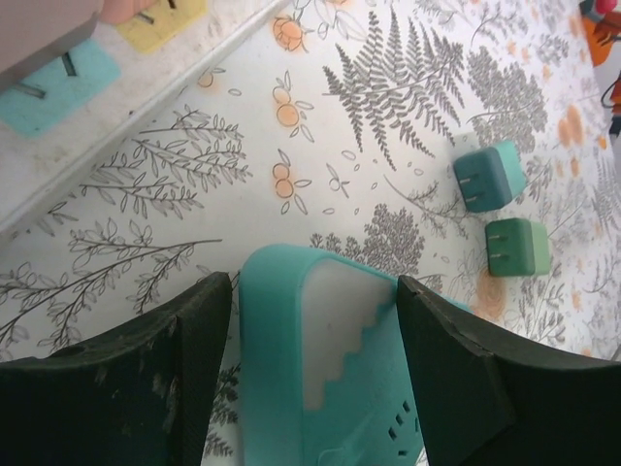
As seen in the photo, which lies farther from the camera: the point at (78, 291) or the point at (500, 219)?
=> the point at (500, 219)
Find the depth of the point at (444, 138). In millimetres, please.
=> approximately 265 millimeters
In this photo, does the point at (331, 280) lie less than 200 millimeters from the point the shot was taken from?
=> yep
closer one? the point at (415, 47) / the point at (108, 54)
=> the point at (108, 54)
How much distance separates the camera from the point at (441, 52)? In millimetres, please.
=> approximately 277 millimeters
